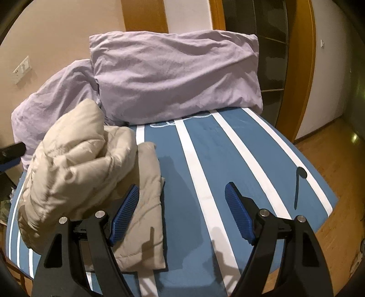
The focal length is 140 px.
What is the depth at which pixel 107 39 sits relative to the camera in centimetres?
31.1

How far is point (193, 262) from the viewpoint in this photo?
164 millimetres

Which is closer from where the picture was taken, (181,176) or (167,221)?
(167,221)

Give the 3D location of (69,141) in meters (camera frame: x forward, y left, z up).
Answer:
(0.136, 0.141, 0.009)

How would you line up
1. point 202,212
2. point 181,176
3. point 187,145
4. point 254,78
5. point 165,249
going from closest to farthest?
point 165,249
point 202,212
point 181,176
point 187,145
point 254,78

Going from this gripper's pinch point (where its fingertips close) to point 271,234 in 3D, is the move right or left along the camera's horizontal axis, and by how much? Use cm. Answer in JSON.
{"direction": "right", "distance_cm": 4.5}

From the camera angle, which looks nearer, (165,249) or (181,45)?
(165,249)

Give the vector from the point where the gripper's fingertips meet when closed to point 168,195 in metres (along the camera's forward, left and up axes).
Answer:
(0.137, 0.028, -0.056)

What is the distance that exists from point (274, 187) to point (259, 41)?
113.4cm

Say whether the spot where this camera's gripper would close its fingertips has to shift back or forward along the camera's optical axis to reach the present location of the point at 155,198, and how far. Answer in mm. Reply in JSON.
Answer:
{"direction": "forward", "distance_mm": 67}

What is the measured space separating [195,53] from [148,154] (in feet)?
1.222

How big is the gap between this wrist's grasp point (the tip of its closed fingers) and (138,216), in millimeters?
96

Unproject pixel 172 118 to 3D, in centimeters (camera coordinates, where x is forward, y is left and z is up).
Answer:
(46.2, 3.3, 9.9)

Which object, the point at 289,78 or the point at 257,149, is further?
the point at 289,78

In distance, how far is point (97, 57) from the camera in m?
0.345

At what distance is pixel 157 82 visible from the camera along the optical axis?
38.8cm

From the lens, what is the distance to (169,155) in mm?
347

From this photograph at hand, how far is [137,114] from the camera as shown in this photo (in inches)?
17.22

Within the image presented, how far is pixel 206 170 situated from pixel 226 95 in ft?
0.982

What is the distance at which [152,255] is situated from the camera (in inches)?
5.21

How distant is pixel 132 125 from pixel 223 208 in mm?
407

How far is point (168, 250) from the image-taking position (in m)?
0.184

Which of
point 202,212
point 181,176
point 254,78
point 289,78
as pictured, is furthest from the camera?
point 289,78

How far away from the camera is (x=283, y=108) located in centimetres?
116.6

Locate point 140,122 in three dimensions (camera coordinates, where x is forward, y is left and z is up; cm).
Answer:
(45.9, 14.2, 9.0)

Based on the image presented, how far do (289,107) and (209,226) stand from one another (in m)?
1.477

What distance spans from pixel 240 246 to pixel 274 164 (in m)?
0.206
